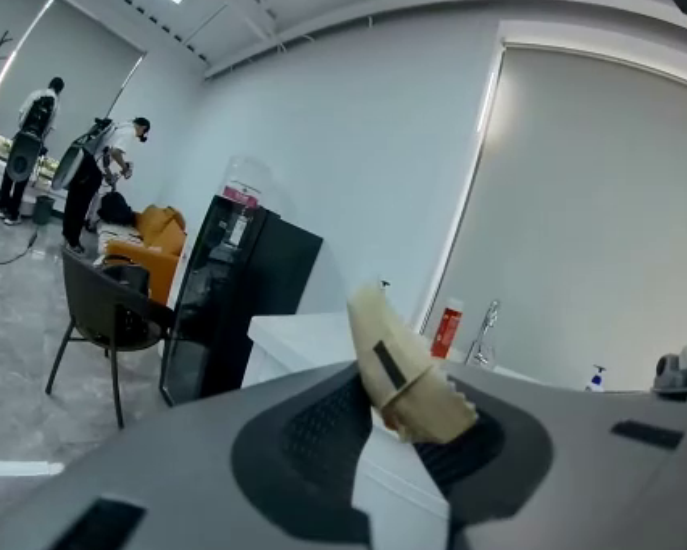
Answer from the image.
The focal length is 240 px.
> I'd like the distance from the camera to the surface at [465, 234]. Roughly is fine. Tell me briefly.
Close to 97 centimetres.
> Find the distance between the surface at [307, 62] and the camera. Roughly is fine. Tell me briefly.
160 centimetres, roughly.
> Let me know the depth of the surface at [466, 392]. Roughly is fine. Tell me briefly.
About 7 centimetres.
